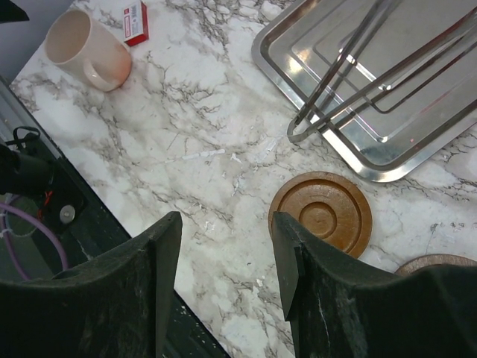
<question>If you cut the picture in two and binned the half with the cup, which half, right or left, did you bin?</question>
<answer>left</answer>
<question>Before grasping, the arm should get the cup into the image centre. Should the camera yaw left or right?</question>
<answer>left</answer>
<question>If the robot was trying to centre the brown saucer seen at (323, 201), did its aim overshoot to the left?</question>
<answer>yes</answer>
